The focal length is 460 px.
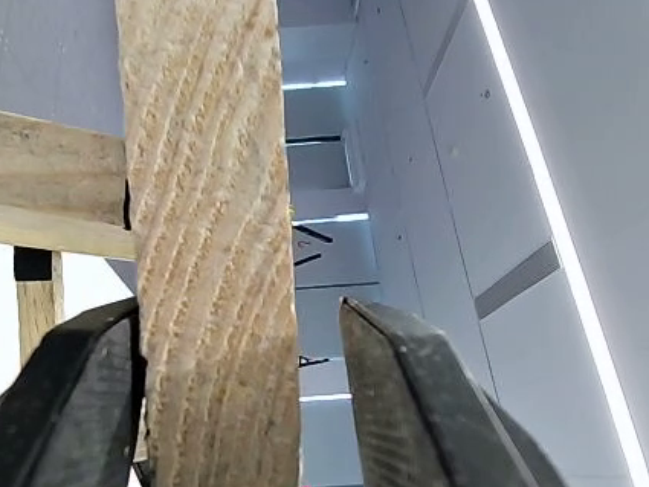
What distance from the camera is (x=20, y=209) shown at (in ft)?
0.288

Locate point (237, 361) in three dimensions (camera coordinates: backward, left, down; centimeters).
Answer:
(-7.9, 1.5, 2.1)

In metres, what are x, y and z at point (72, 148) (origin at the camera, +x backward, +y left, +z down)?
(-0.092, 0.052, -0.020)

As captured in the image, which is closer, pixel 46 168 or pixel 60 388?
pixel 60 388

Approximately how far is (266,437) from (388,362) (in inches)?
1.04

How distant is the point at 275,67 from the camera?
9.0 centimetres

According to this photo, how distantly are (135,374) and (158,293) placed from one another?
0.016m

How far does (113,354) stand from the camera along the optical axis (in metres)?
0.072

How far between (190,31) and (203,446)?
0.077 metres

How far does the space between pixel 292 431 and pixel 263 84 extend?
0.211 ft

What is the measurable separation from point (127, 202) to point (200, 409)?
0.044 metres

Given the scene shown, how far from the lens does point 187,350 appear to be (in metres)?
0.078

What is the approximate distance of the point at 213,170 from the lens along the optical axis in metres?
0.085

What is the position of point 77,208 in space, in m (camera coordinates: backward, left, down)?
(-0.090, 0.050, -0.007)

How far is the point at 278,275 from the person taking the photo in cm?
8.3

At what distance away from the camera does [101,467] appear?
0.208 feet

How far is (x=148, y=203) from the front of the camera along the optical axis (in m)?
0.081

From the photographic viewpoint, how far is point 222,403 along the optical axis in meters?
0.078

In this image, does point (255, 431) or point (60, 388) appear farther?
point (255, 431)
